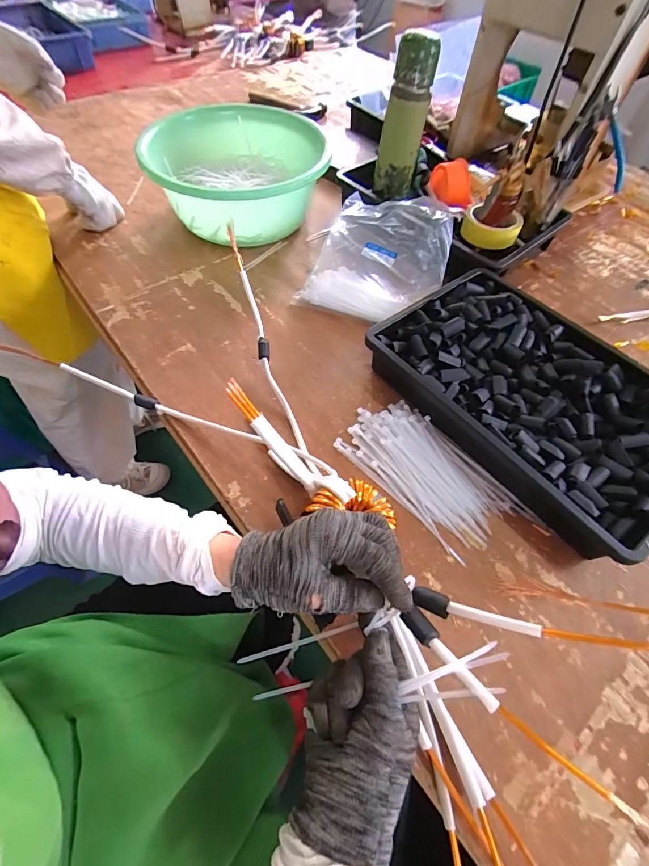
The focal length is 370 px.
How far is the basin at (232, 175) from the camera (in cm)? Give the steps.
Edges: (135, 158), (331, 158)
Physical size ≈ 34.7 cm
Size in pixels = 331 − 135 = 196 px
Distance = focal length × physical size / size in pixels = 370 × 34.7 / 196 = 65.5 cm
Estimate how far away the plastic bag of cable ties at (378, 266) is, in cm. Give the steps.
Edges: (322, 244), (443, 279)
Physical size ≈ 20.5 cm
Size in pixels = √((443 − 322)² + (279 − 244)²) = 126 px
Distance = focal length × physical size / size in pixels = 370 × 20.5 / 126 = 60.2 cm
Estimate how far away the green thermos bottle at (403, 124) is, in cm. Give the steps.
Edges: (423, 28), (389, 200)
Physical size ≈ 28.6 cm
Size in pixels = √((423 − 389)² + (200 − 28)²) = 175 px
Distance = focal length × physical size / size in pixels = 370 × 28.6 / 175 = 60.5 cm
